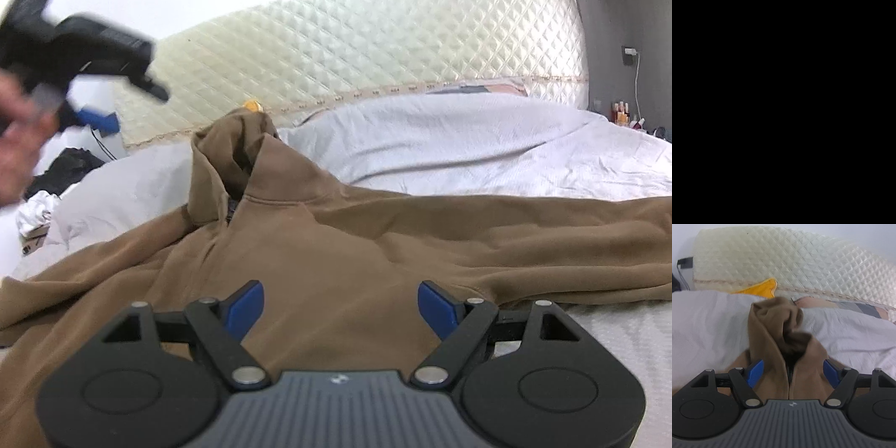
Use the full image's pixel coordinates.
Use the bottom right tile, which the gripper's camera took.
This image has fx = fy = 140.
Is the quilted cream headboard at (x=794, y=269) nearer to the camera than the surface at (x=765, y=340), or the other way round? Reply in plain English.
The surface at (x=765, y=340), it seems.
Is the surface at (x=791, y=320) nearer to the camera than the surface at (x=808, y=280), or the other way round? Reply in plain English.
The surface at (x=791, y=320), it seems.
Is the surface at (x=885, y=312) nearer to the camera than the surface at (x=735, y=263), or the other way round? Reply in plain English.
The surface at (x=735, y=263), it seems.
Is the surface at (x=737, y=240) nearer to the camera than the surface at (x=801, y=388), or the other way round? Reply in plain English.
The surface at (x=801, y=388), it seems.
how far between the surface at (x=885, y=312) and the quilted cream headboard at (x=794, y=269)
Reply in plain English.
My estimate is 73.4 centimeters.
